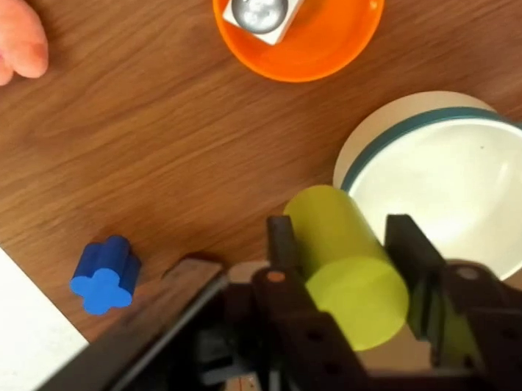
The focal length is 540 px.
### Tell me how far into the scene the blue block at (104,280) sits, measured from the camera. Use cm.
36.8 cm

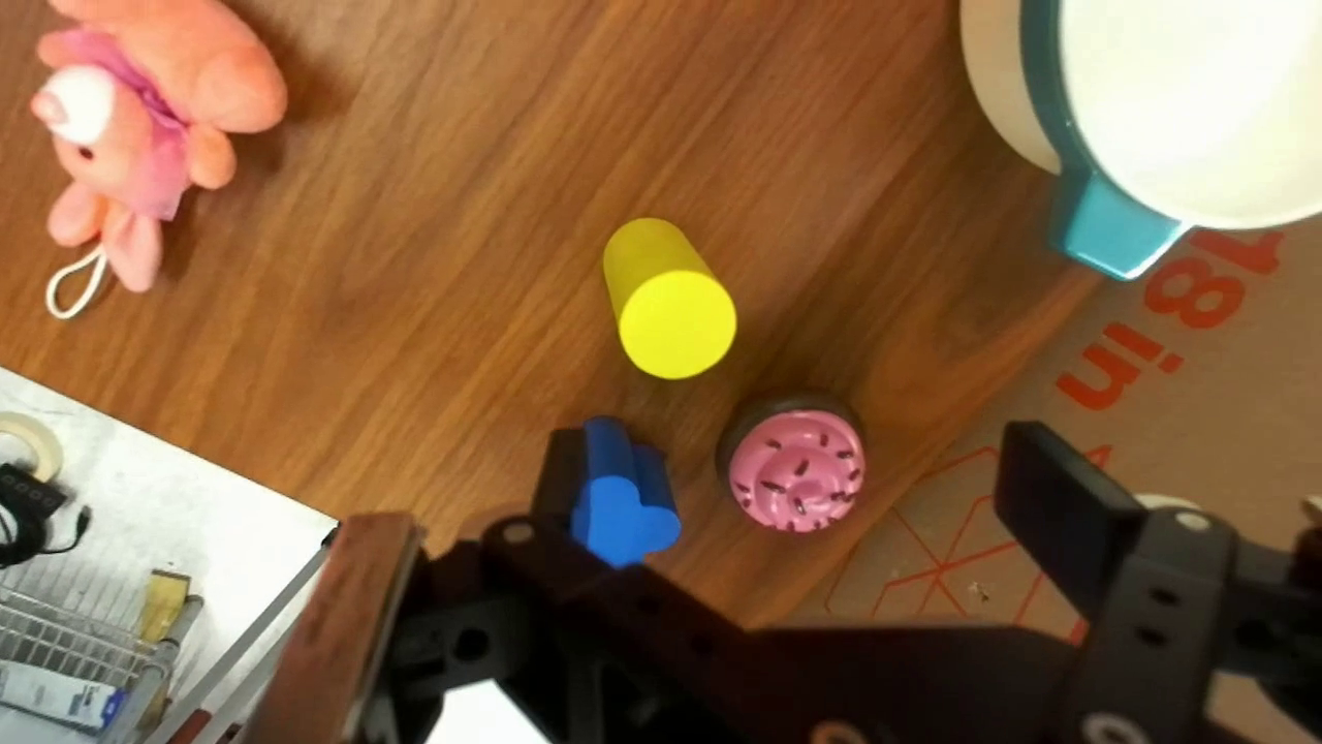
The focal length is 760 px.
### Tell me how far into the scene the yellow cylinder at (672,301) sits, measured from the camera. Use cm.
18.8 cm

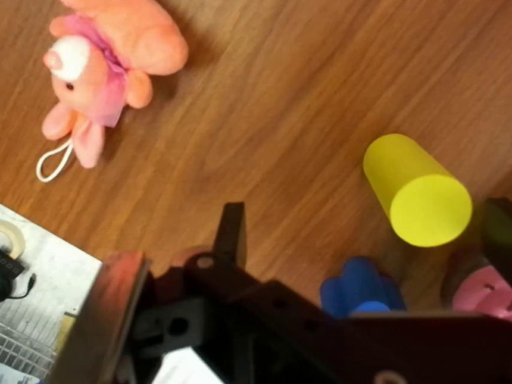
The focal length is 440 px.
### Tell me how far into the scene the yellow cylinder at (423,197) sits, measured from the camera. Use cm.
15.4 cm

